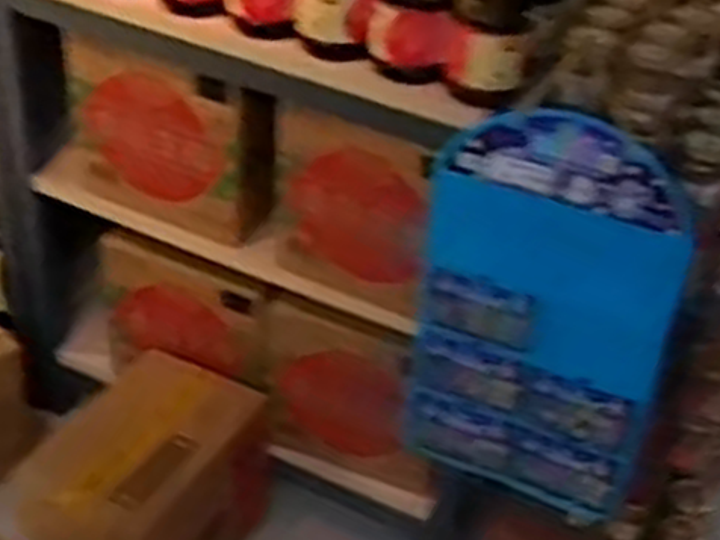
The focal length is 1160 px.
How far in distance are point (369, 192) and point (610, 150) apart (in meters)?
0.336

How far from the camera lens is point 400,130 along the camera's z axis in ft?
4.749

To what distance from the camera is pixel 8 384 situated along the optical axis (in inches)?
71.78

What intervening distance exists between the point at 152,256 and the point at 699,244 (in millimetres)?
826

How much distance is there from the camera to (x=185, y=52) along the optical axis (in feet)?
5.077

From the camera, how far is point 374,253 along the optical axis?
5.137 ft

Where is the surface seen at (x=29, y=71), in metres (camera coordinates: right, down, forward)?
(-0.462, -0.277, 1.658)

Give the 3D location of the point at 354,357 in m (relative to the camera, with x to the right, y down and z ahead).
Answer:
(-0.007, 0.126, 1.668)

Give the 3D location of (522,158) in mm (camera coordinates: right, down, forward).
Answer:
(191, -132, 1358)

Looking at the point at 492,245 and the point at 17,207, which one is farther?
the point at 17,207

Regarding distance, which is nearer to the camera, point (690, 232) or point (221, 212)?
point (690, 232)

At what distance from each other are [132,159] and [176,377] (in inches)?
13.41

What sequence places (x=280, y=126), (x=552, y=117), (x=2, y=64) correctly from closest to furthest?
1. (x=552, y=117)
2. (x=280, y=126)
3. (x=2, y=64)

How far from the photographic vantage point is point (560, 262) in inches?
55.38

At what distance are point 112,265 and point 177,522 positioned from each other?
1.351 ft

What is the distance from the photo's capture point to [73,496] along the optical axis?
1546mm

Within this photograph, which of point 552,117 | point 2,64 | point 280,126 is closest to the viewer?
point 552,117

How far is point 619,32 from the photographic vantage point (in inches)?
54.21

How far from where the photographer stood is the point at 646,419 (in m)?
1.473

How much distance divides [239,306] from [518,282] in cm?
47.1

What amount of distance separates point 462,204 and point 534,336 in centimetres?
19.9

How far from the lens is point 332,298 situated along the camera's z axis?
1643mm

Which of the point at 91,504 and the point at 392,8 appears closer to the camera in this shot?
the point at 392,8
